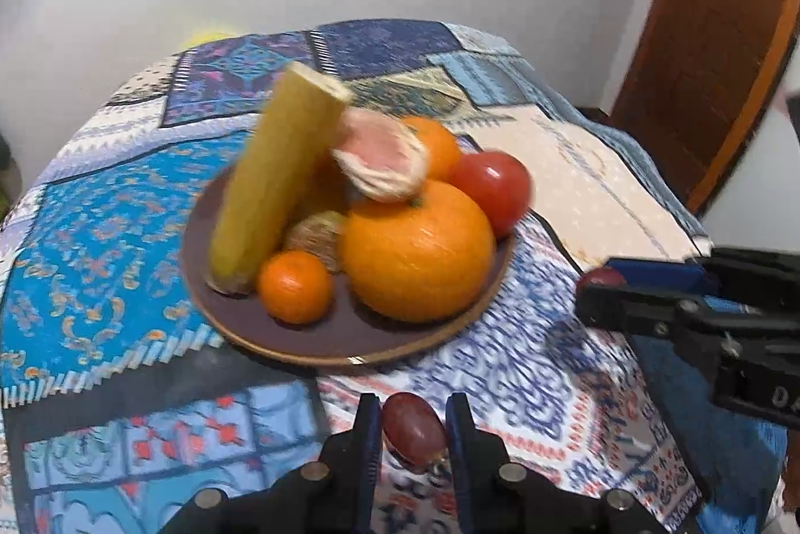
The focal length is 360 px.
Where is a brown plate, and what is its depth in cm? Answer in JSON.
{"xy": [321, 339], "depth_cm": 15.3}
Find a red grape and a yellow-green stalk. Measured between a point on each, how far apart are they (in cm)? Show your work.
Red grape: at (412, 435), depth ≈ 11.0 cm
Yellow-green stalk: at (275, 178), depth ≈ 13.1 cm
Difference in the image plane ≈ 11.0 cm
Depth difference = 13.1 − 11.0 = 2.1 cm
Distance = √(difference in the image plane² + depth difference²) = √(11.0² + 2.1²) = 11.2 cm
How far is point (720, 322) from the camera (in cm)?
8.0
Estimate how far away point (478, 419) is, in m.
0.15
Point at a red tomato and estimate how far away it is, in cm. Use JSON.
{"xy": [493, 189], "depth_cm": 16.7}
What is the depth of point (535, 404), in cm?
15.5
